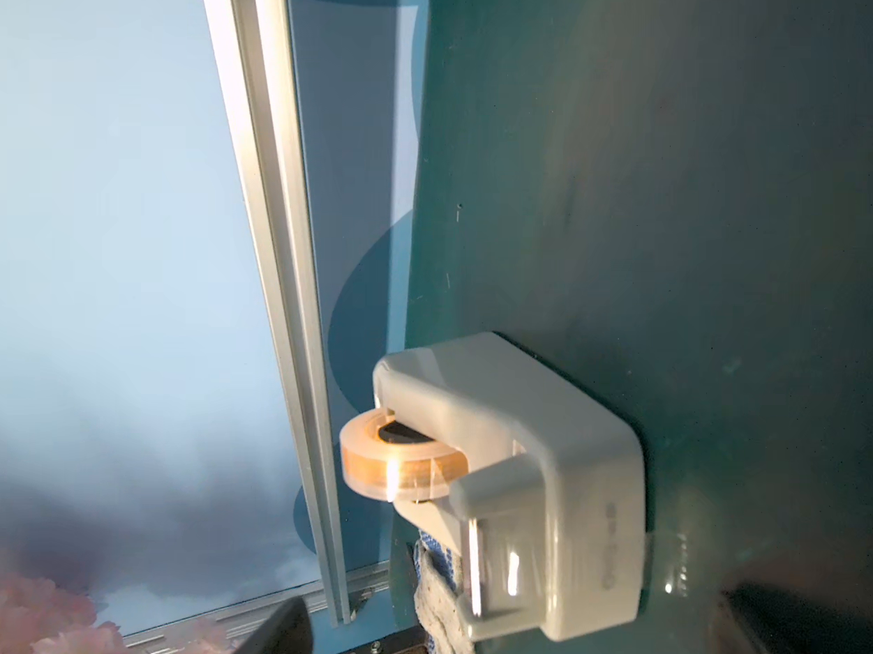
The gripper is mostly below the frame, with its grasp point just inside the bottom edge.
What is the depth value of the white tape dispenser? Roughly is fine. 5 in.
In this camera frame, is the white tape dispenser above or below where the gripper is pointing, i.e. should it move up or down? Up.
